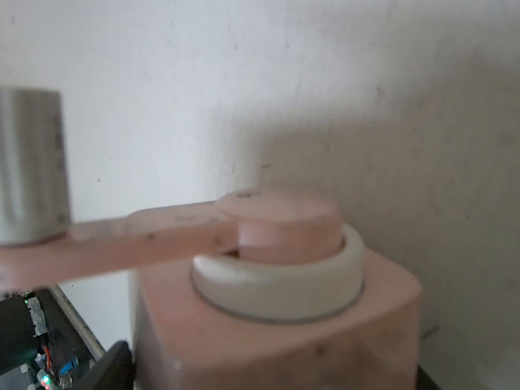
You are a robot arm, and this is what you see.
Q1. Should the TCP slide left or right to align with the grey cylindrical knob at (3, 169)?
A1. left

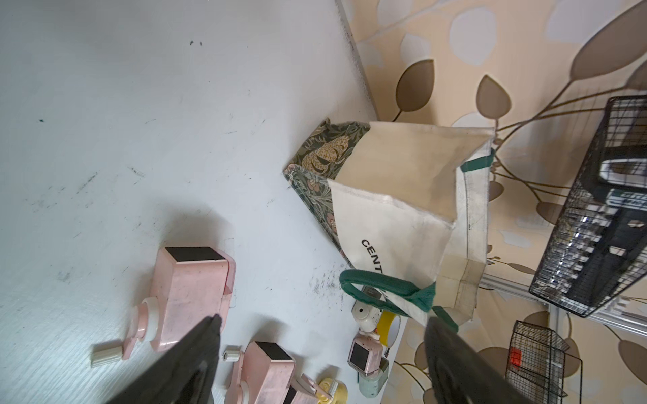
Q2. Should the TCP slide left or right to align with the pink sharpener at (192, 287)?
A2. left

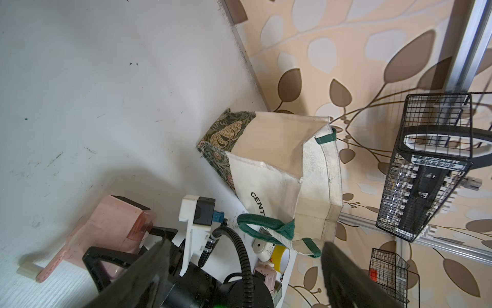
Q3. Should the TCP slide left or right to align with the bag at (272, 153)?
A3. right

